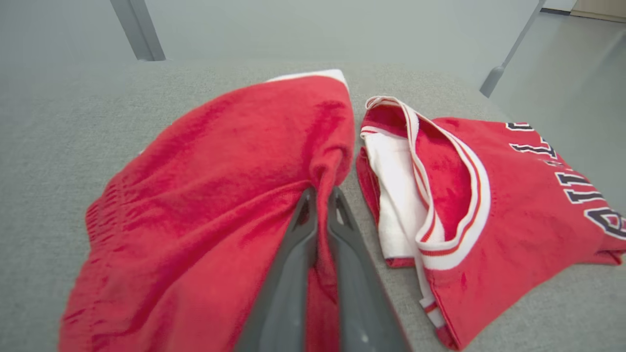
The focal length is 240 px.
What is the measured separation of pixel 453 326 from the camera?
4.95 inches

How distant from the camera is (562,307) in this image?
0.478 ft

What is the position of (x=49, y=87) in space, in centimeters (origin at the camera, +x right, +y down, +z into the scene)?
(-28.6, -9.6, 24.8)

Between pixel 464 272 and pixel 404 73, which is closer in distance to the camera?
pixel 464 272

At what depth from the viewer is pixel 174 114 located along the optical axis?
22.9 centimetres

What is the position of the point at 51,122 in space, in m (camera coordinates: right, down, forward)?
(-0.238, -0.048, 0.210)

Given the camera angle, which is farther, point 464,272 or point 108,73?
point 108,73

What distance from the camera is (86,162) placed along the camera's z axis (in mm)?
184

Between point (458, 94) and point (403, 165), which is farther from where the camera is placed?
point (458, 94)

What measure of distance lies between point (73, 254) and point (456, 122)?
0.319 meters

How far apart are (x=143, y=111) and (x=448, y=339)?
29.9 cm

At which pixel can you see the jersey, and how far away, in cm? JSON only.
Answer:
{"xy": [514, 195], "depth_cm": 16.6}

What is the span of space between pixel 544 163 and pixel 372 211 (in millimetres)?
147

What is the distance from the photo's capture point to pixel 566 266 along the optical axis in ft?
0.504

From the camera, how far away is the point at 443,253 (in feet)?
0.436

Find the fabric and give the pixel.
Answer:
[220,186]

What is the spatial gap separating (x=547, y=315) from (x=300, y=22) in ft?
2.121

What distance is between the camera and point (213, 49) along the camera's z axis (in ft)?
1.968

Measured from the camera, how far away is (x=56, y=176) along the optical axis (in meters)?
0.174
